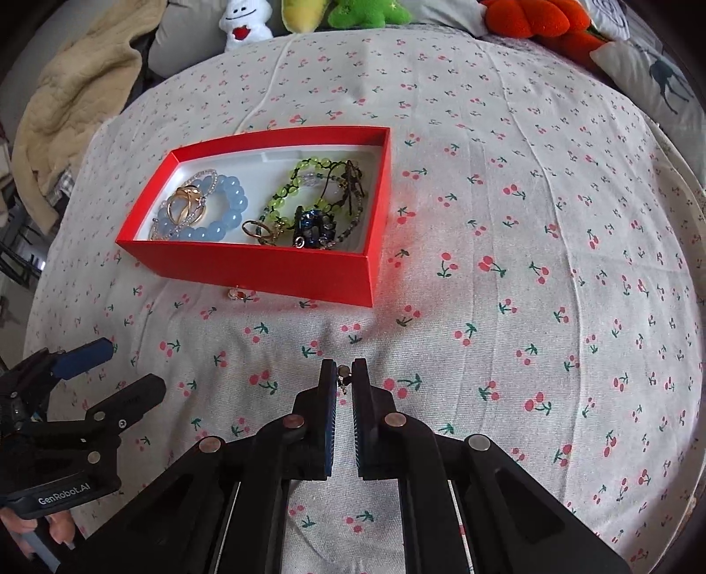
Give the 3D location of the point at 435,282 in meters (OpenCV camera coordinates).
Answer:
(0.052, -0.009, 0.151)

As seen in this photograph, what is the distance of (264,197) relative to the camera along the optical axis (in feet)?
0.511

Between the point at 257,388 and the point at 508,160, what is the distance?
0.254m

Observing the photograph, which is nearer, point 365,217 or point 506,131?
point 365,217

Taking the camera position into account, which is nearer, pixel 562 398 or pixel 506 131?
pixel 562 398

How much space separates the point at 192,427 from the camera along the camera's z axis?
0.453 ft

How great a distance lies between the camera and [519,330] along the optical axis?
0.130 m

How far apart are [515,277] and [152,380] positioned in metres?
0.222

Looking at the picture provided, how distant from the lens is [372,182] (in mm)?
139

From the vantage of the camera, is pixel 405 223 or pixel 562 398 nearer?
pixel 562 398

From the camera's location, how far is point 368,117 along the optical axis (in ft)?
0.677

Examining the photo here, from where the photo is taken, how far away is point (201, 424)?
0.456ft

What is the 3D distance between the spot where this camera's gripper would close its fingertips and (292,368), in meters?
0.036

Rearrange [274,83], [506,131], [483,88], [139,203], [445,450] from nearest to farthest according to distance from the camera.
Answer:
[445,450], [139,203], [506,131], [483,88], [274,83]

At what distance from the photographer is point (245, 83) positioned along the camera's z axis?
279 millimetres

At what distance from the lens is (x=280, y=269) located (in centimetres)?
13.0

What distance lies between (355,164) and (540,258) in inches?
5.30

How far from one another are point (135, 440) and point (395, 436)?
191 millimetres

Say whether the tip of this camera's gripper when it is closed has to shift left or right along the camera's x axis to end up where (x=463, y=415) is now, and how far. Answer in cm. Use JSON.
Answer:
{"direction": "right", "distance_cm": 5.9}

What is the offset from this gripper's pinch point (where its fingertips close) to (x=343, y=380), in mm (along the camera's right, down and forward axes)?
(-2, 3, -3)

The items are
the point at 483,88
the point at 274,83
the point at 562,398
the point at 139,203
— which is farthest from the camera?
the point at 274,83

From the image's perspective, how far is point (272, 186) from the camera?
158 millimetres

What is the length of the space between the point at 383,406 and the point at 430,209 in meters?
0.137

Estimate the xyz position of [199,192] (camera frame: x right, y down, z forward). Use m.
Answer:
(-0.098, -0.071, 0.153)

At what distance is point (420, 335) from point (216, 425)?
5.16 inches

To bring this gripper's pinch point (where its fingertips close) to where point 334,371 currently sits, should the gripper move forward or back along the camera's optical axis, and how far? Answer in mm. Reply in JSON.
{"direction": "back", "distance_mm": 19}

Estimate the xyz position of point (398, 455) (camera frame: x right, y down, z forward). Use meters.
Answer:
(0.015, 0.045, 0.068)
